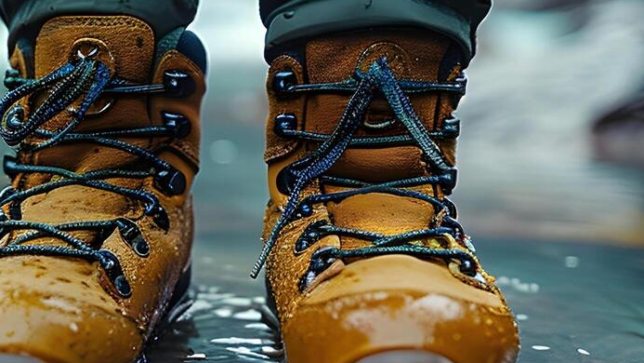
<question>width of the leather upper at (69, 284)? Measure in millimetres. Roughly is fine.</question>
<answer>I'd say 91 millimetres.</answer>
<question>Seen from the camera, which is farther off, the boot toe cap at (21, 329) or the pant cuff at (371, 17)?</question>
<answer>The farther one is the pant cuff.</answer>
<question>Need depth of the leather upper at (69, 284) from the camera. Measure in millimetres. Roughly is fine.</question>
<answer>Estimated at 530 millimetres.</answer>
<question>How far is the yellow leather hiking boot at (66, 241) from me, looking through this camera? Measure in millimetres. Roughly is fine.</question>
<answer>Close to 564 millimetres.</answer>
